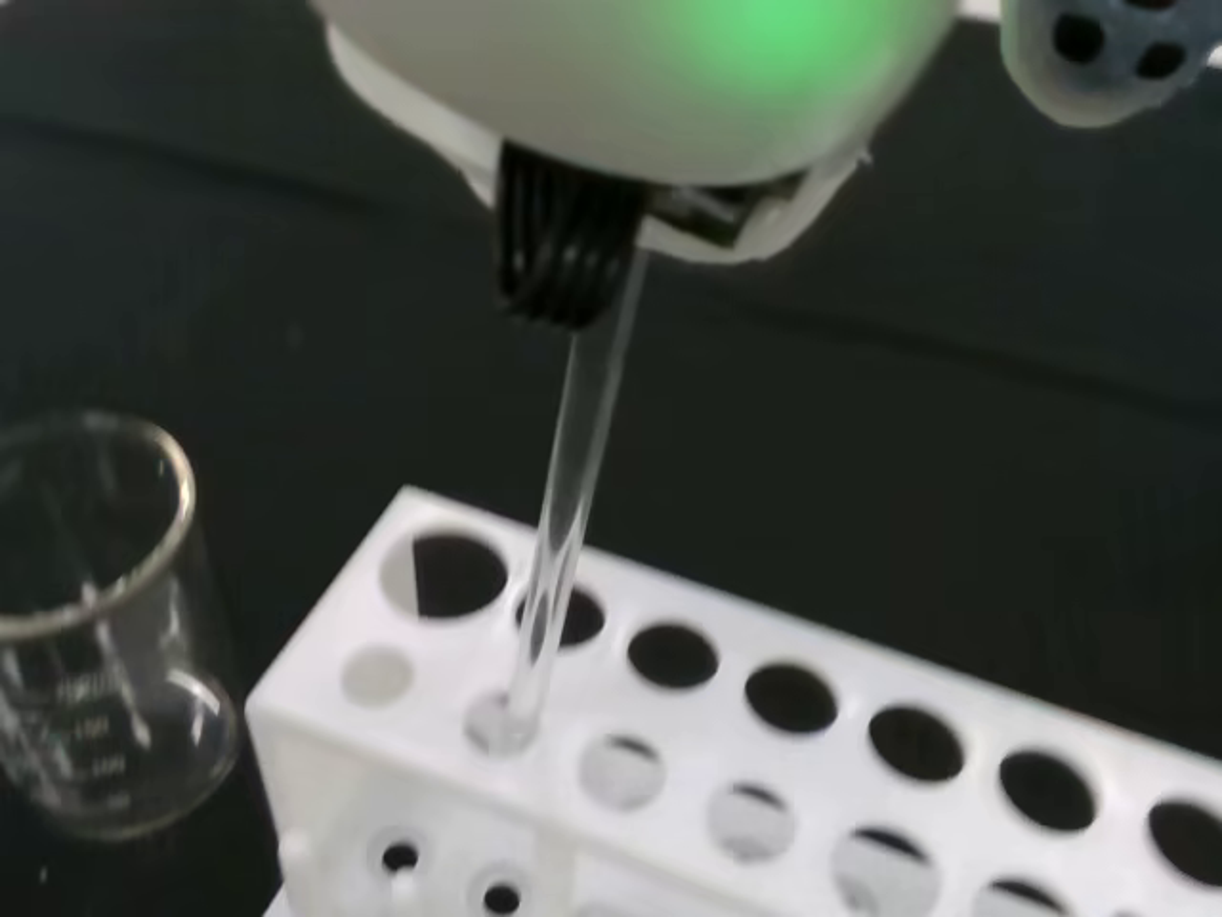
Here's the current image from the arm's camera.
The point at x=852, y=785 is 8.9 cm above the table.
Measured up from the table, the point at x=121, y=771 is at 3.2 cm.
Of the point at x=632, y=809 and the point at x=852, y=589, the point at x=632, y=809 is higher.
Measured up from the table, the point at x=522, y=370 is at 0.0 cm.
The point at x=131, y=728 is 4.8 cm above the table.
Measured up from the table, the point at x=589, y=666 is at 8.9 cm.
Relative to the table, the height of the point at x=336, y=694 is 8.8 cm.
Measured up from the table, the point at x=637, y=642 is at 8.1 cm.
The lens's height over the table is 31.1 cm.
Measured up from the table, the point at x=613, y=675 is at 8.8 cm.
